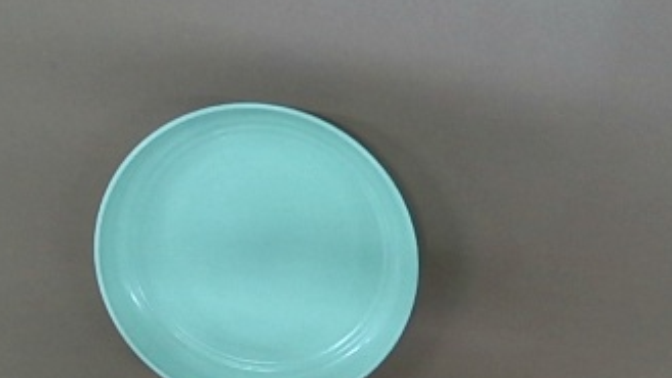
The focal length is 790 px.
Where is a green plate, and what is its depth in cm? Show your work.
Position in the image: (258, 252)
Endpoints: (94, 257), (417, 257)
Size in pixels = 417 − 94 = 323 px
Real size ≈ 19.5 cm
Depth = focal length × real size ÷ size in pixels = 790 × 19.5 ÷ 323 = 47.7 cm
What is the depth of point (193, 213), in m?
0.489
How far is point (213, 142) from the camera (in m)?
0.473
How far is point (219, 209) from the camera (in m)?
0.487
